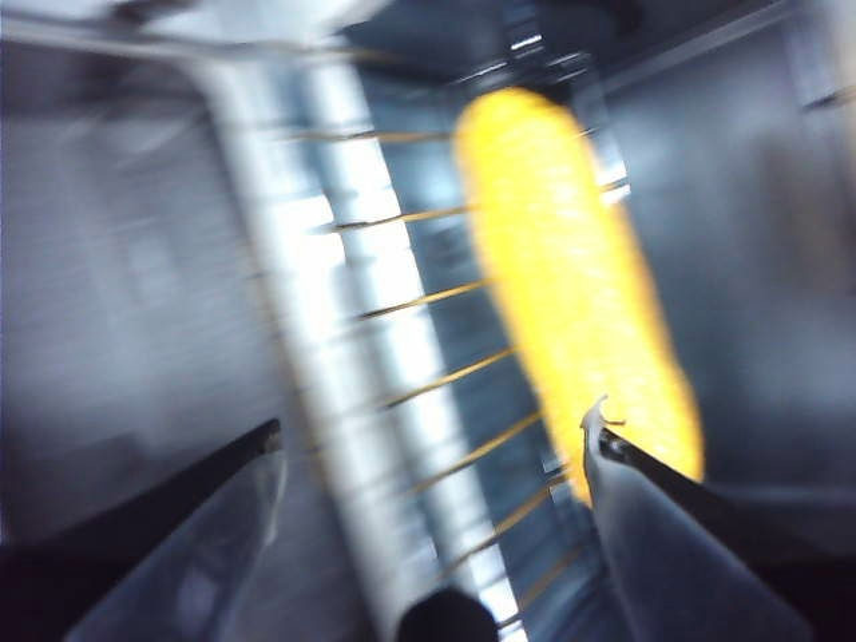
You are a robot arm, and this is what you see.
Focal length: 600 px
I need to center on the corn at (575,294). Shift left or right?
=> Right, judging by the image.
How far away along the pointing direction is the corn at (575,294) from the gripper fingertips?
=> Around 2.6 in forward.
